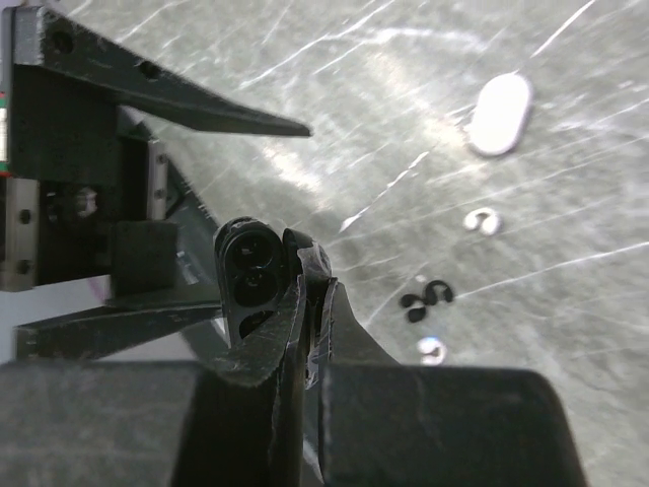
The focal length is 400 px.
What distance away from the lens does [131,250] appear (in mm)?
205

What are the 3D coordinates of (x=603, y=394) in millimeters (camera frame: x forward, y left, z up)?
(320, -220, -124)

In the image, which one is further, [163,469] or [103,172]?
[103,172]

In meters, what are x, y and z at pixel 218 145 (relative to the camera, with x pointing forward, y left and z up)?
(0.447, 0.127, 0.108)

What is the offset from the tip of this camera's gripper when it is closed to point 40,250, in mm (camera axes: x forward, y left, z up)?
(18, 119, 15)

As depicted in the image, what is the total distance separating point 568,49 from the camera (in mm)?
329

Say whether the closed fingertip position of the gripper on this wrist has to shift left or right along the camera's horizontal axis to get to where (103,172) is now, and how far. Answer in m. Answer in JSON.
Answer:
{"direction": "left", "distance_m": 0.100}

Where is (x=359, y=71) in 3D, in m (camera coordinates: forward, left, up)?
(0.391, -0.027, 0.167)

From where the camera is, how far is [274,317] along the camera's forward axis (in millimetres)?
106

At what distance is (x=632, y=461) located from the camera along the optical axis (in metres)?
0.313

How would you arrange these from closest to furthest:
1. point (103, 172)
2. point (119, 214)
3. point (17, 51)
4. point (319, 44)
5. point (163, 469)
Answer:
point (163, 469)
point (17, 51)
point (103, 172)
point (119, 214)
point (319, 44)

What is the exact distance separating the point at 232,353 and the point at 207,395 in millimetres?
49

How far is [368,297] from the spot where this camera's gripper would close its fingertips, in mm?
243

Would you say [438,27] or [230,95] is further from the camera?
[230,95]

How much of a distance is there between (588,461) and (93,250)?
0.393 meters

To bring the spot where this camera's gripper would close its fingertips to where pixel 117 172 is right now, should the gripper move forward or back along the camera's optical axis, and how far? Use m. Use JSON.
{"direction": "forward", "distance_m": 0.042}

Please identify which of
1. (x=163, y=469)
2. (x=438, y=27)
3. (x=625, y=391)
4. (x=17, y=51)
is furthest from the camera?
(x=438, y=27)

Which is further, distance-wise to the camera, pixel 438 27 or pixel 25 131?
pixel 438 27

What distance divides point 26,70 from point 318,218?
0.280 metres

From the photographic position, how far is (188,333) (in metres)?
0.453

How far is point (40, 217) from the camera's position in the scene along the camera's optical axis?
0.168 m

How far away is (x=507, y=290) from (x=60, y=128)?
1.092 feet

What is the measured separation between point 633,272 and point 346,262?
0.786ft

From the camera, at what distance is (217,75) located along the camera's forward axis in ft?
1.470

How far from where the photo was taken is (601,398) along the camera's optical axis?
320 millimetres

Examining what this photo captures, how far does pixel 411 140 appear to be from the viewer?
37.3 centimetres

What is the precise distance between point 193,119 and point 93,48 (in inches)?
1.98
